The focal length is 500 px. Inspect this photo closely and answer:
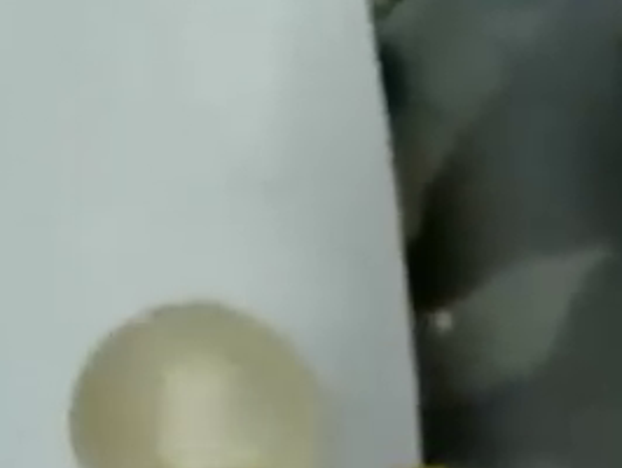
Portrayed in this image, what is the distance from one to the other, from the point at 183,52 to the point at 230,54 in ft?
0.10

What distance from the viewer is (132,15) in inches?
11.96

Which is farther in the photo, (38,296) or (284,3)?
(284,3)

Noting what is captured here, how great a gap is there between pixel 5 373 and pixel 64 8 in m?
0.25

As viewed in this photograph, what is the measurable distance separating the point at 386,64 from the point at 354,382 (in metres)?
0.20

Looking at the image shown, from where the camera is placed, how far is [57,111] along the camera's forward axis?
0.904ft

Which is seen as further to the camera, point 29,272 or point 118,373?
point 29,272

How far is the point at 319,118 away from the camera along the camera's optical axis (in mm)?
286

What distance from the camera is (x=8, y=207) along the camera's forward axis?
253mm

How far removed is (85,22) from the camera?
0.30 metres

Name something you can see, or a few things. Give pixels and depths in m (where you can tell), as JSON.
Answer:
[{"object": "pale cream paper cup", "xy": [195, 413], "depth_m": 0.131}, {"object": "grey floor", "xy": [590, 296]}]

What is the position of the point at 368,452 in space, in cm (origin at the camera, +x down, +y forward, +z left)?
(10.7, 22.7, -2.8)

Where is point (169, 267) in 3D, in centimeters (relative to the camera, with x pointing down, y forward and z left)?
(1.7, 25.0, 7.3)

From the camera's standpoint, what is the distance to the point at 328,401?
23.5 cm

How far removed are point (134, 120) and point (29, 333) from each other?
135 mm

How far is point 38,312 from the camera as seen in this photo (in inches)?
9.27

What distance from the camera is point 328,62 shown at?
0.30 metres

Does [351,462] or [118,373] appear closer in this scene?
[118,373]
